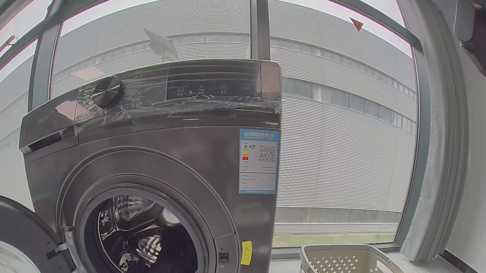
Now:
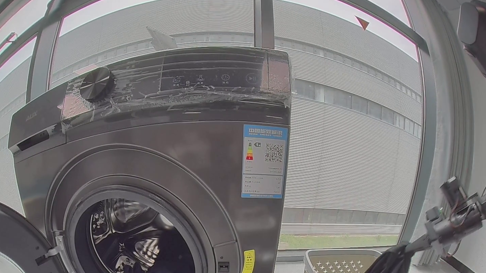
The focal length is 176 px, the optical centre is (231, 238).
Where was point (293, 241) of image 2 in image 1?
[292, 240]
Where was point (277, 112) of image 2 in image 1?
[269, 118]
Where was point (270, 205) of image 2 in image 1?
[265, 201]
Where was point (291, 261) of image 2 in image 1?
[290, 258]
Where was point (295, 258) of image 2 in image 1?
[292, 256]
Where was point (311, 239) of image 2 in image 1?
[310, 238]
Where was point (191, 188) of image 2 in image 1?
[194, 186]
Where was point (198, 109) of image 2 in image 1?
[200, 115]
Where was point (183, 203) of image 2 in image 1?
[186, 199]
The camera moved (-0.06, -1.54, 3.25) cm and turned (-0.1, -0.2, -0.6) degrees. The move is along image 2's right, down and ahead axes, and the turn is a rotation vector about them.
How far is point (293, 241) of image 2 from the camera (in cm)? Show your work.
In image 1: (292, 240)
Lens distortion: small
Corrected for the turn = (292, 240) rotated by (0.1, 0.2, 0.6) degrees = (293, 240)
Disparity in y = 240 - 241 = -1 px, too small to triangulate
Depth by eye ≈ 122.5 cm
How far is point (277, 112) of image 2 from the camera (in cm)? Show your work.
In image 1: (269, 118)
Lens distortion: too large to triangulate
Depth by eye ≈ 21.6 cm
